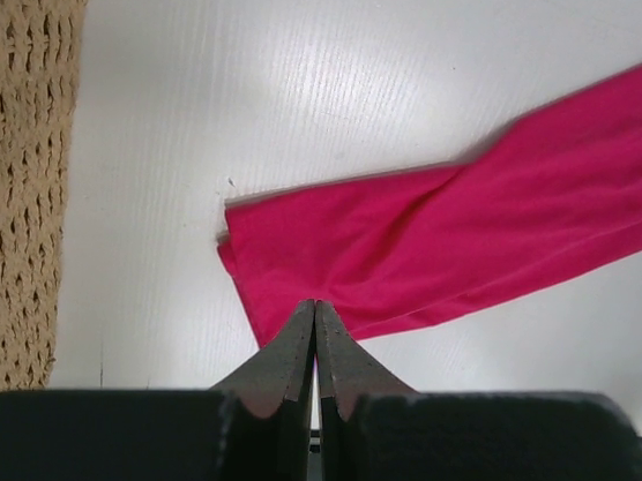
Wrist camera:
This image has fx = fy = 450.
(1) what depth is the pink t-shirt located at (x=443, y=248) at
No need to be exact.
Solution: 388 millimetres.
(2) Can you tell me whether the point at (x=109, y=295) or the point at (x=133, y=35) is closer to the camera?
Solution: The point at (x=133, y=35).
(3) Please report the distance between the lens and the woven wicker basket located at (x=16, y=144). No need to be exact.
Solution: 218 millimetres.
(4) Using depth, how far is the pink t-shirt located at (x=443, y=248) from the point at (x=453, y=292)? No need to be exact.
Solution: 47 millimetres.
(5) Based on this photo, what's the distance between the point at (x=485, y=160) and the woven wicker basket located at (x=16, y=144)? No need to be exact.
Solution: 314 millimetres.
(6) the depth at the point at (x=84, y=246)? No need to be exact.
Solution: 337 millimetres.
(7) Estimate the camera's range to the point at (x=453, y=292). No need to be exact.
Solution: 408 millimetres.
